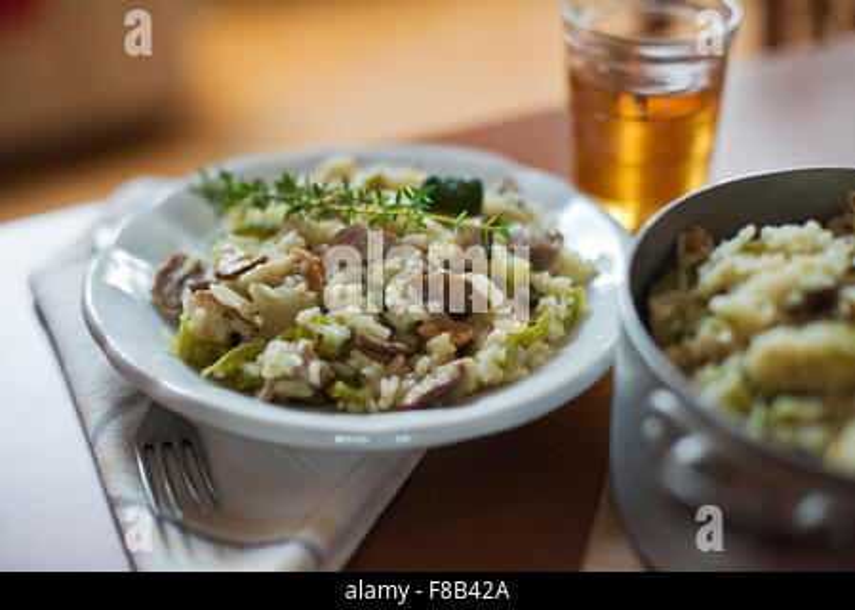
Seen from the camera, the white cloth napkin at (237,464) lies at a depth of 527 mm.
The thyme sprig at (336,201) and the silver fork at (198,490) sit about 166 mm from each other.
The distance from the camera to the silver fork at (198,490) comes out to 515 mm.
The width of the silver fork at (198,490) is 23 mm.
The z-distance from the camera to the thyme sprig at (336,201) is 619 mm.
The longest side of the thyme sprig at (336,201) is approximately 148 mm.
